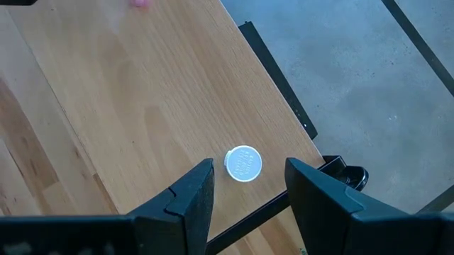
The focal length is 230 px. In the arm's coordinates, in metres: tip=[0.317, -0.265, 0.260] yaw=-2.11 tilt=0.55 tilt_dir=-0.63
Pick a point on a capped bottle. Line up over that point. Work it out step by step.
Capped bottle: pixel (242, 163)
Spot straight below the gripper: (242, 168)
Gap right in the picture ≈ 0.001 m
Gap up in the picture ≈ 0.004 m
Picture right, in the arm's axes = (cos(yaw), sin(yaw)) = (cos(-2.11), sin(-2.11)) = (-0.513, -0.858)
Picture up, in the arm's axes = (-sin(yaw), cos(yaw)) = (0.858, -0.513)
Move = gap right × picture right + gap up × picture up = 0.001 × (-0.513, -0.858) + 0.004 × (0.858, -0.513) = (0.003, -0.003) m
Target = tip + move = (0.317, -0.265) + (0.003, -0.003) = (0.320, -0.268) m
Length of the move = √(0.003² + (-0.003)²) = 0.004 m
Lined up before moving (within 0.02 m)? 0.004 < 0.02, so yes
